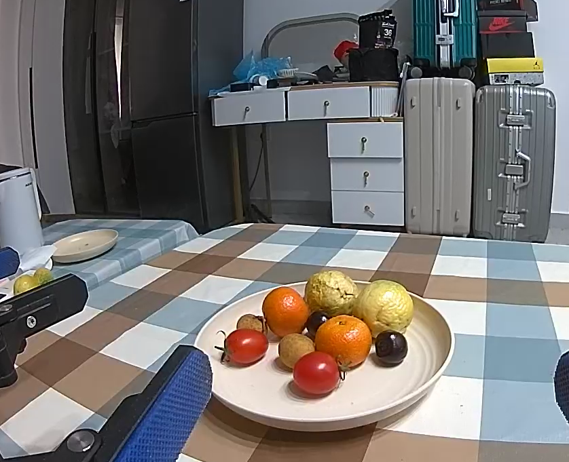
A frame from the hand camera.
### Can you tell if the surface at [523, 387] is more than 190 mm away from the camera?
yes

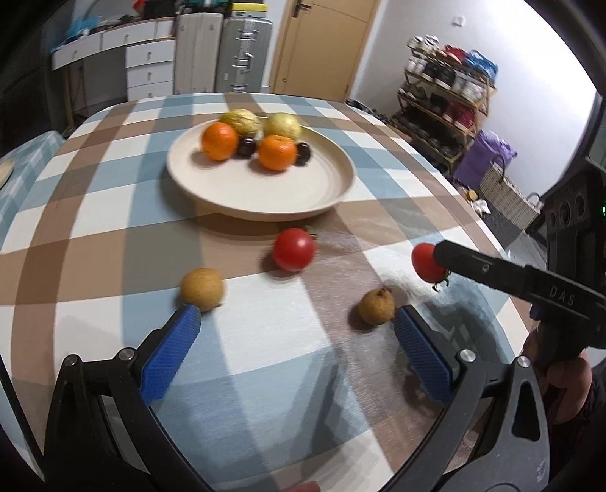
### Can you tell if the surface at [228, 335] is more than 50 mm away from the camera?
yes

